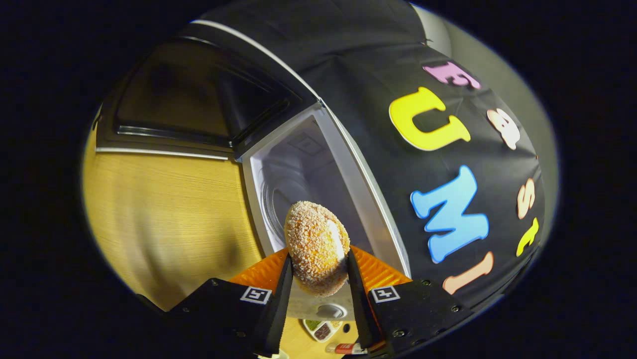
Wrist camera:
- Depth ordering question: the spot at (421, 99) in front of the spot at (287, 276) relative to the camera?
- No.
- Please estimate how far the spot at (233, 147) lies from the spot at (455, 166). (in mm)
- ~626 millimetres.
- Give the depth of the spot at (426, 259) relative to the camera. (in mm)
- ~376 millimetres.
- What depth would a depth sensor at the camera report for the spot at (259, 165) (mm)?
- ~316 millimetres.
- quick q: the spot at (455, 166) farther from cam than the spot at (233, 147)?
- Yes.
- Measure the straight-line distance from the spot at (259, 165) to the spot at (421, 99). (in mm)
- ~619 millimetres.
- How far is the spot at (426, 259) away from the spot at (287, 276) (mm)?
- ~513 millimetres.
